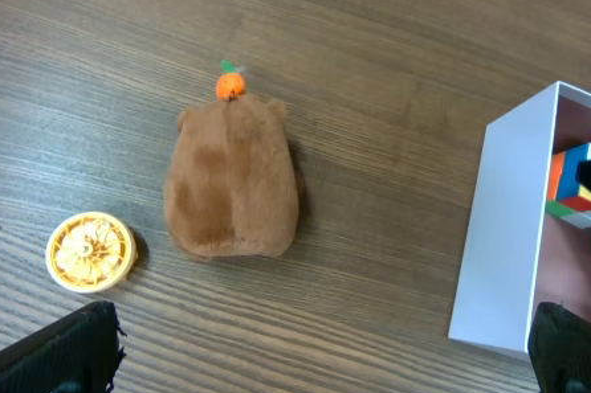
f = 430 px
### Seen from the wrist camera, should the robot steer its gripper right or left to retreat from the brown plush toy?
right

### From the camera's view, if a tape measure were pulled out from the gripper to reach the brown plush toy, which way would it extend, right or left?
left

